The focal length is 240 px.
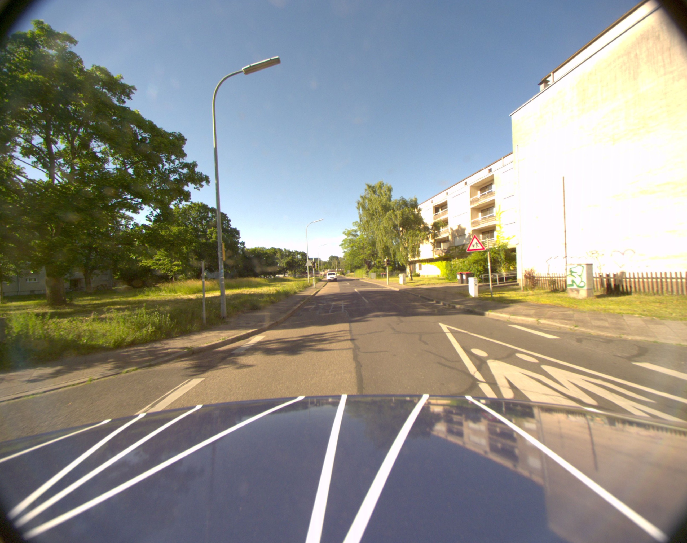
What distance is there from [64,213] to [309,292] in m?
14.9

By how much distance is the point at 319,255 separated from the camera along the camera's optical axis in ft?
197

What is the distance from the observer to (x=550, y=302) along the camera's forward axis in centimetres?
968

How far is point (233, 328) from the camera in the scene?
7.89 meters

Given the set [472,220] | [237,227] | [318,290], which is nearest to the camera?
[318,290]

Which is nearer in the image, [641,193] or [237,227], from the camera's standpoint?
[641,193]

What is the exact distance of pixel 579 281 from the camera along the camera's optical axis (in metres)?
9.32

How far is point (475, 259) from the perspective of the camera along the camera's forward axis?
21569 millimetres

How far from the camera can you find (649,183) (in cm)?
1054

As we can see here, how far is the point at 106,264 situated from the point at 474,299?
122ft

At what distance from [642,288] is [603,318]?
7.38m

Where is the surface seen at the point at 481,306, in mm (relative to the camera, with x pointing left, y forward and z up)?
(-5721, 10104, -1365)

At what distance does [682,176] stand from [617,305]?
658cm

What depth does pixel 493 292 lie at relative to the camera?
45.7 ft

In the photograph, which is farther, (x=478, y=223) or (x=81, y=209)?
(x=478, y=223)

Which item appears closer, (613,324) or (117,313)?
(613,324)

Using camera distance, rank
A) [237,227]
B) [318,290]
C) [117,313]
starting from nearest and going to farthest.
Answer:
1. [117,313]
2. [318,290]
3. [237,227]

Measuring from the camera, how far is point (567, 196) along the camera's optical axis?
45.1 feet

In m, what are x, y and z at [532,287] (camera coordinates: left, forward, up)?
(-9.20, 11.87, -0.64)

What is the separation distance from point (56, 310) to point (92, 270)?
773 inches

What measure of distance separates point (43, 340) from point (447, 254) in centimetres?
3759

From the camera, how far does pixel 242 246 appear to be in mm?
51715

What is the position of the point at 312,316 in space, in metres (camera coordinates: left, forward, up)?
(1.36, 10.16, -1.79)
